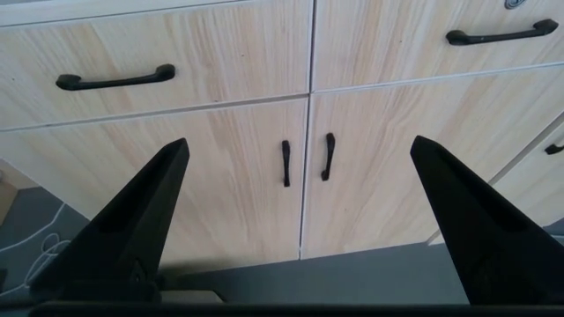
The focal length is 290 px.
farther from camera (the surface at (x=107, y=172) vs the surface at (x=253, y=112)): surface at (x=107, y=172)
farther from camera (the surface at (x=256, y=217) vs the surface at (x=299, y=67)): surface at (x=256, y=217)
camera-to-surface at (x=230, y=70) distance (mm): 357
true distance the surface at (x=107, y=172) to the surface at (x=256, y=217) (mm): 375
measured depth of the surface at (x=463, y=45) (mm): 362
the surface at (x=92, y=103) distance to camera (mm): 369
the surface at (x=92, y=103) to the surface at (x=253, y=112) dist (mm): 209
